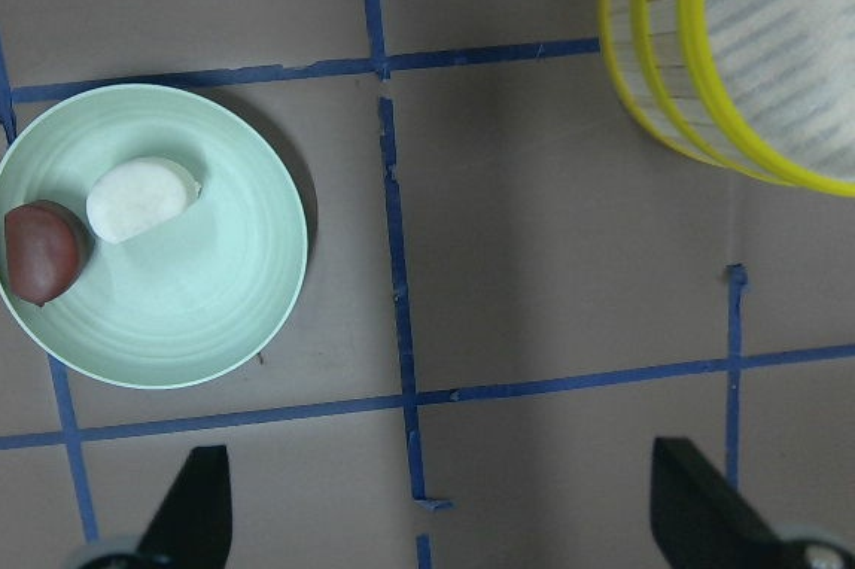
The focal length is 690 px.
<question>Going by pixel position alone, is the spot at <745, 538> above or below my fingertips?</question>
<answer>Below.</answer>
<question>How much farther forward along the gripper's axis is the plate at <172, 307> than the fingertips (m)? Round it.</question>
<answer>About 0.31 metres.</answer>
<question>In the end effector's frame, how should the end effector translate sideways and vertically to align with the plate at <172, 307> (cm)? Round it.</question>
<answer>Left 16 centimetres and down 4 centimetres.</answer>
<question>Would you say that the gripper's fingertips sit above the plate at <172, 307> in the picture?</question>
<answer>No.</answer>
